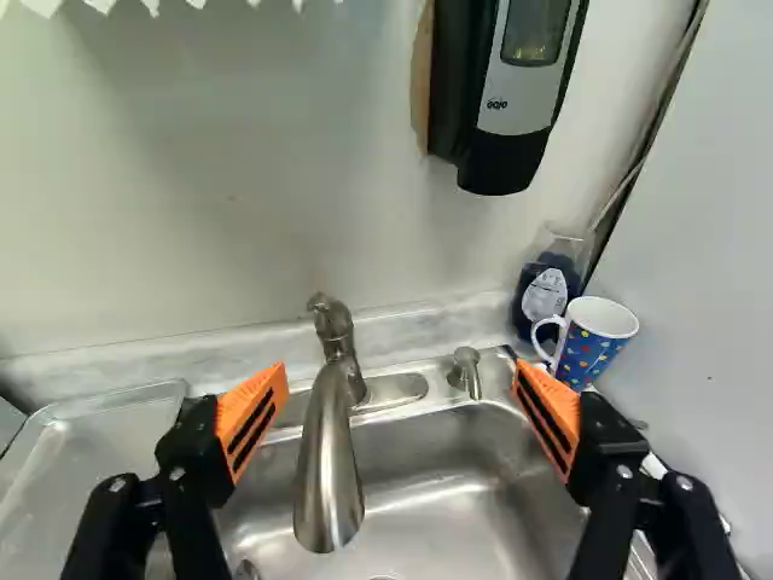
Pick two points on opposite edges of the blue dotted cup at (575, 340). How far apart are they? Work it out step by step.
Real span ≈ 13.7 cm
Edge pixels: (549, 367), (614, 302)
Span in the image = √((614 - 549)² + (367 - 302)²) = 92 px
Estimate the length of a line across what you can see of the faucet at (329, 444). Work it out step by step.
Real span ≈ 23.8 cm
Edge pixels: (327, 553), (334, 299)
Span in the image = √((334 - 327)² + (553 - 299)²) = 254 px
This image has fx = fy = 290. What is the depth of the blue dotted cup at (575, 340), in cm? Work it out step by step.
Depth = focal length × real span / span in the image = 290 × 13.7 / 92 = 43.2 cm
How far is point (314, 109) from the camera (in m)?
0.31
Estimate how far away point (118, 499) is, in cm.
9.4
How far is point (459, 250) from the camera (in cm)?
46.9
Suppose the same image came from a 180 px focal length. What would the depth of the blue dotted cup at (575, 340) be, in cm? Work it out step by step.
Depth = focal length × real span / span in the image = 180 × 13.7 / 92 = 26.8 cm
